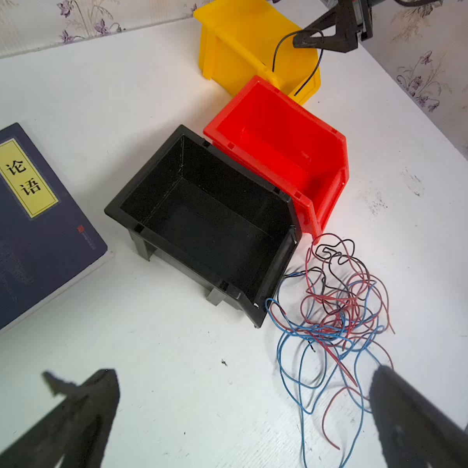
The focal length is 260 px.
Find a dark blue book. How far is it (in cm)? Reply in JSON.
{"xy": [6, 236], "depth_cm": 26.3}
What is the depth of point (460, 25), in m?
0.510
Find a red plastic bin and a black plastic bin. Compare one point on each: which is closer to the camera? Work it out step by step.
Red plastic bin: pixel (263, 129), depth ≈ 37.9 cm
Black plastic bin: pixel (195, 208), depth ≈ 33.1 cm
Comparison: 33.1 < 37.9
Answer: black plastic bin
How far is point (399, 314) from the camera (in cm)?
35.4
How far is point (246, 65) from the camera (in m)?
0.362
